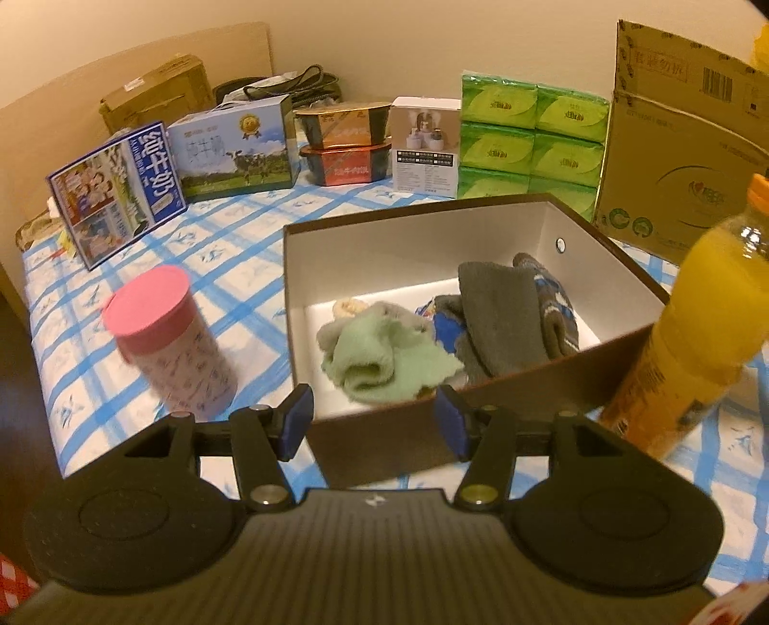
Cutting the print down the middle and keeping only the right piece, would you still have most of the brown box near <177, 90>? no
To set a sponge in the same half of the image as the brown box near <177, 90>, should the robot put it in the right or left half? left
